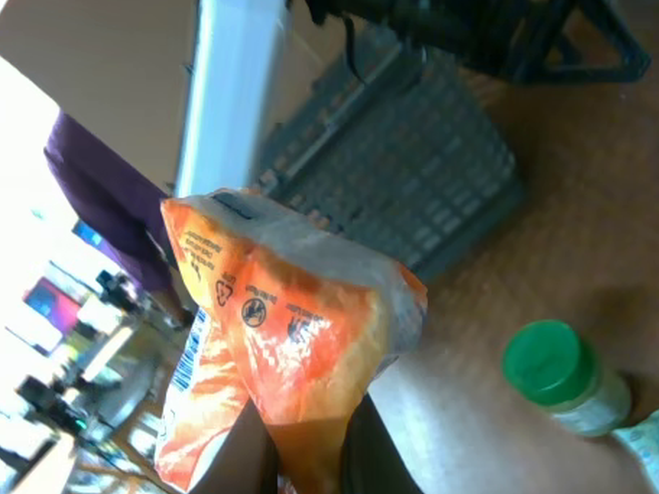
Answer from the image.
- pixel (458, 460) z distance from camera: 48.1 cm
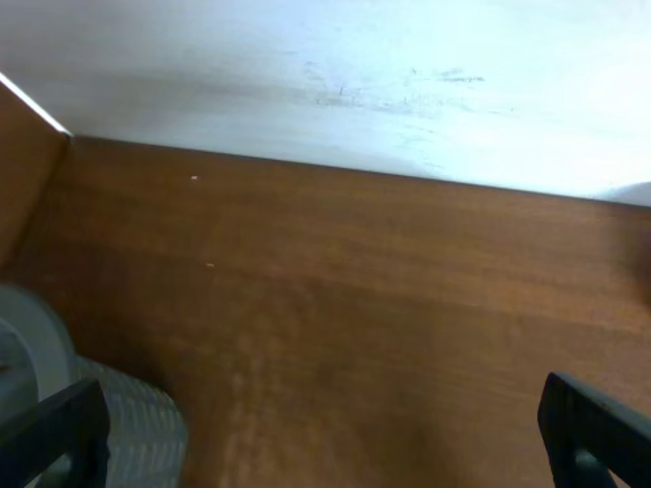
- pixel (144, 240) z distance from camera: 56.3 cm
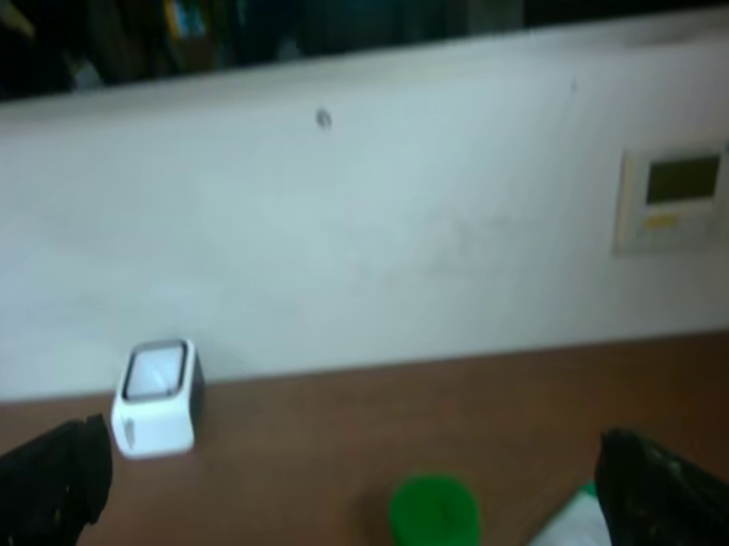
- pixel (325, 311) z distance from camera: 64.8 cm
